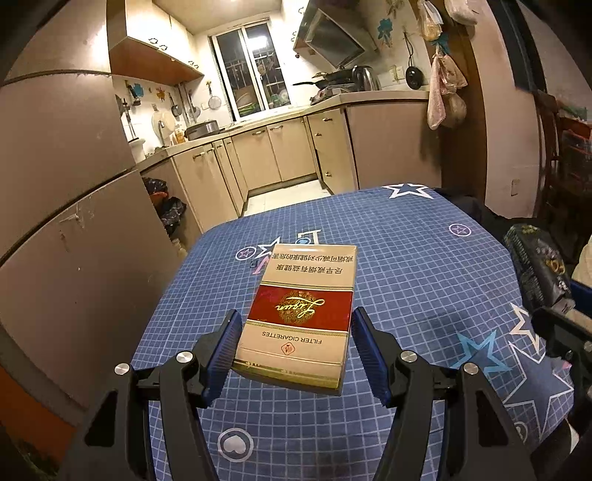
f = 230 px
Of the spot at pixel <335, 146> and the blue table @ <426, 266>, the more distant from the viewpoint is the spot at pixel <335, 146>.
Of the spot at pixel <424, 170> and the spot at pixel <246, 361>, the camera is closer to the spot at pixel <246, 361>.
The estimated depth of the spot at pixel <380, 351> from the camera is 8 cm.
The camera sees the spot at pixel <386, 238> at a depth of 34 cm.
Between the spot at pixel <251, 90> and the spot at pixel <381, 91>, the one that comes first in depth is the spot at pixel <381, 91>.
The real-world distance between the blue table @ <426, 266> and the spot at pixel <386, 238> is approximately 9 cm.
